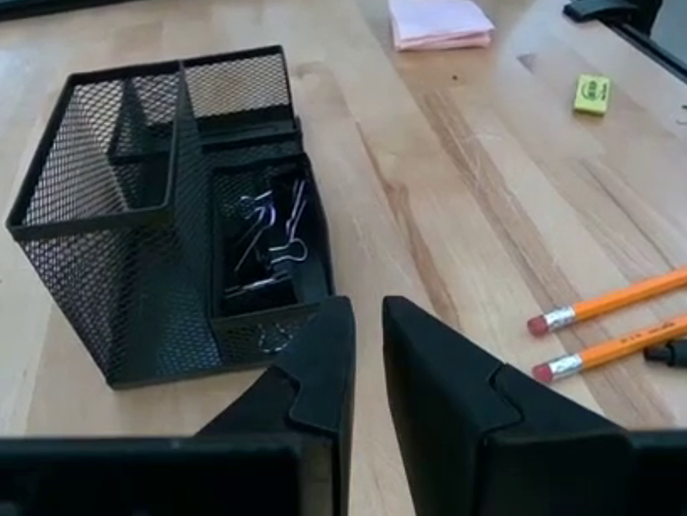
[request] If you swept your gaze across the photo from one side edge to the other, which edge, right or left, should you start from to reach the small yellow-green eraser at (593, 86) as late as possible?
A: left
B: right
[reply] A
[request] To grab the small yellow-green eraser at (593, 86), should the gripper head right or left in the camera's view?
A: right
B: left
[reply] A
